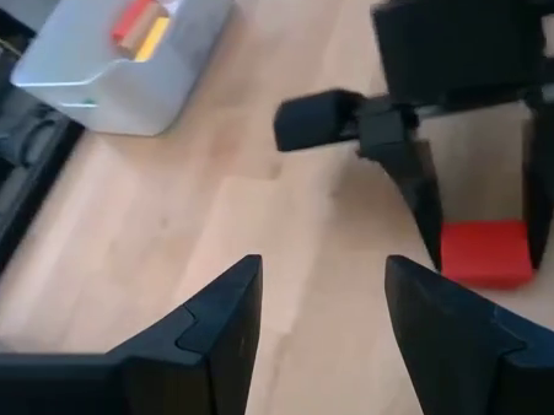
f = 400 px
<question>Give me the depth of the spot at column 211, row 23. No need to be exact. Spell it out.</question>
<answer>Fifteen inches</answer>
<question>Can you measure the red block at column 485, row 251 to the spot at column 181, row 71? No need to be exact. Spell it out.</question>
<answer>Eleven inches</answer>
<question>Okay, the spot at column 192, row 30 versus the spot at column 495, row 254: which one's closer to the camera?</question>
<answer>The spot at column 495, row 254</answer>
